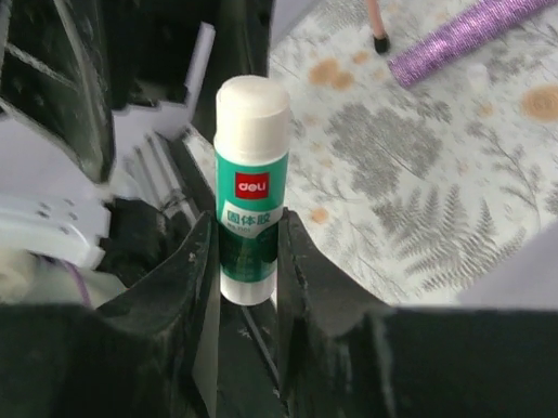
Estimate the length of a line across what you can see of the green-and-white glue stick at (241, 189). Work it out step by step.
True span ~ 1.8 cm
Edges: (216, 188), (283, 192)
Span in the image = sqrt((283 - 216)**2 + (192 - 188)**2) = 67 px
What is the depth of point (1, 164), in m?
0.760
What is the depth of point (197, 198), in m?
0.682
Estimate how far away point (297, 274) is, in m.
0.093
